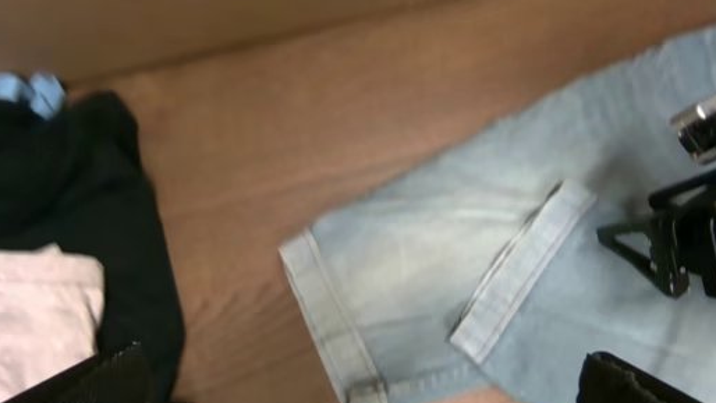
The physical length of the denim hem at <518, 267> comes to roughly 0.204 meters.
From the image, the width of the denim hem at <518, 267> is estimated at 0.041 meters.
